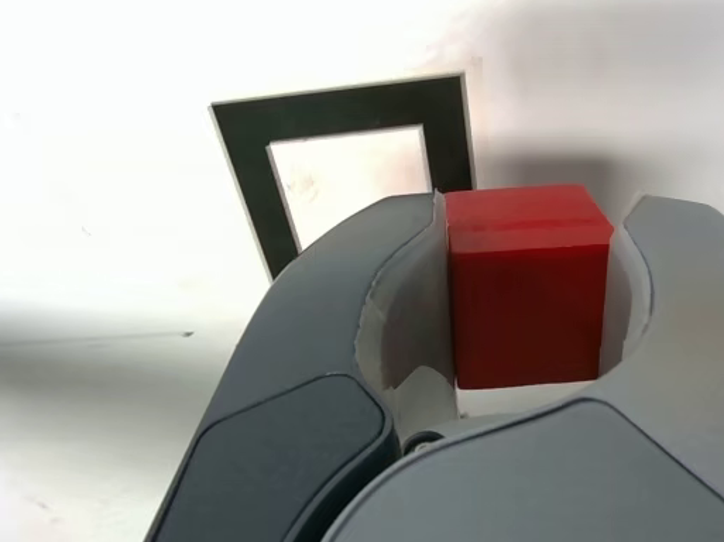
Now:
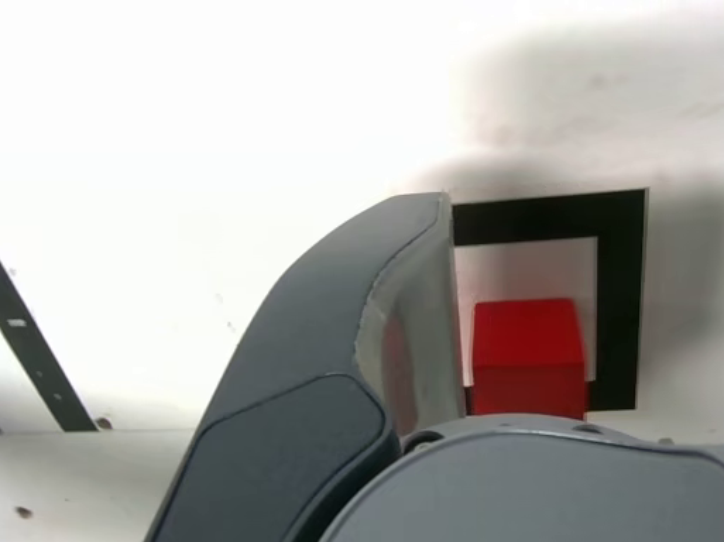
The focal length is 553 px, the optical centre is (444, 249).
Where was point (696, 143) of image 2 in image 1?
[503, 22]
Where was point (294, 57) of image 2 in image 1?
out of view
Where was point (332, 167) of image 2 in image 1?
[151, 59]
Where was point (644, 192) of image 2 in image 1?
[460, 80]
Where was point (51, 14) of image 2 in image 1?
out of view
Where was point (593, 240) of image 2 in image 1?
[418, 129]
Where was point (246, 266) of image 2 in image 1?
[87, 167]
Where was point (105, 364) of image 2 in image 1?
out of view
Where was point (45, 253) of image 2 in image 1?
out of view
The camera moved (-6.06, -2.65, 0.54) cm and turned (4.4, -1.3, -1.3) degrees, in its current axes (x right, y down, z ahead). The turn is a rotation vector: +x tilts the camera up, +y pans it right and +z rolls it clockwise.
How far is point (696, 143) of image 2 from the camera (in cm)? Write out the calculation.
Same point in image 1: (503, 22)
Lens distortion: small
Corrected for the turn = (503, 22) rotated by (-4.4, 1.3, 1.3) degrees = (518, 71)
Shift in x = 518 - 696 = -178 px
Pixels from centre = 518 - 444 = 74 px
Depth = (focal length * move right - pixels from centre * move ahead) / shift = (553 * (-6.06) - 74 * 0.54) / (-178) = (-3351.18 - 39.96) / (-178) = -3391.14 / (-178) = 19.1 cm
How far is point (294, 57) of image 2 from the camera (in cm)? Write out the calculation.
Same point in image 1: out of view, so can't triangulate
Depth by eye ≈ 18.6 cm
